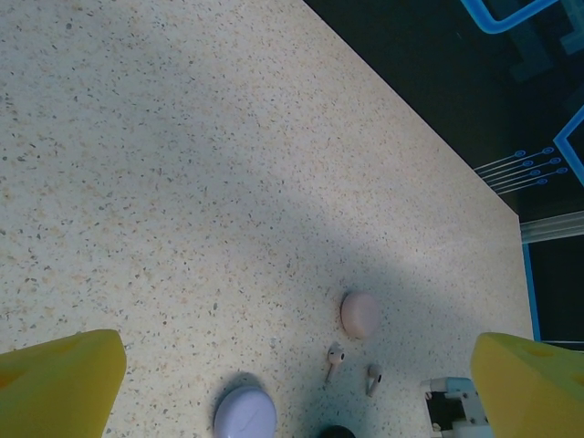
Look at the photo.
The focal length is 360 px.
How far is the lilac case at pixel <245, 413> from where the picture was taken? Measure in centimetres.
25.4 centimetres
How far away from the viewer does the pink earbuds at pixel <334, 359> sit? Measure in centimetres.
33.5 centimetres
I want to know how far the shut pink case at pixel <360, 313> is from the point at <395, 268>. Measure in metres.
0.115 metres
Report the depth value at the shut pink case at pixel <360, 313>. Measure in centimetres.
36.0 centimetres
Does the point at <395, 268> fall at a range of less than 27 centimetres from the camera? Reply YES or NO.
NO
